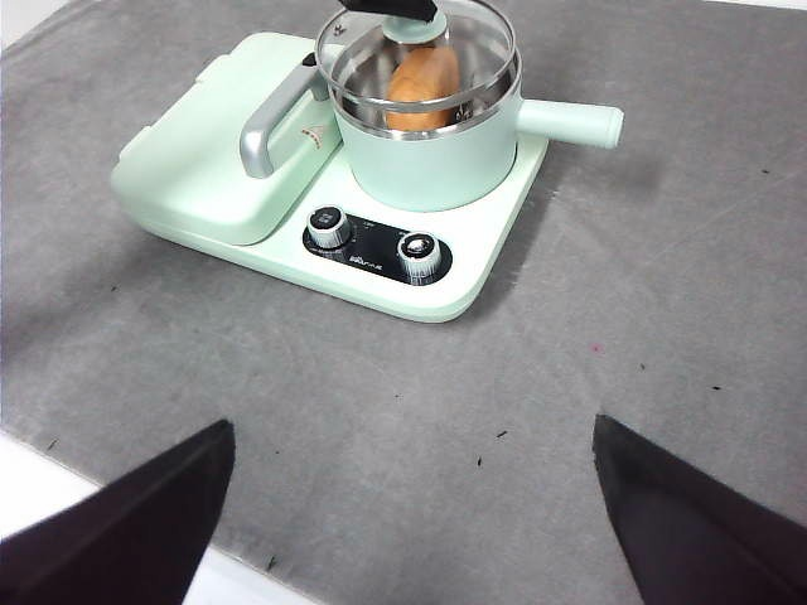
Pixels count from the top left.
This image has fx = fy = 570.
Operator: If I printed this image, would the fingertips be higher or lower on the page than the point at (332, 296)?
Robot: The fingertips are lower in the image.
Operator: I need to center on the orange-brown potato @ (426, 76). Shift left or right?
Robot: Right, I think.
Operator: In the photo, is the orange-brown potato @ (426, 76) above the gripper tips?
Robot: Yes.
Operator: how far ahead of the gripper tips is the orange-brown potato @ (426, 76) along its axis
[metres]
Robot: About 0.383 meters.
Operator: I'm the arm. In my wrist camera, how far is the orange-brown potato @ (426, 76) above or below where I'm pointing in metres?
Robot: That's 0.075 meters up, gripper frame.
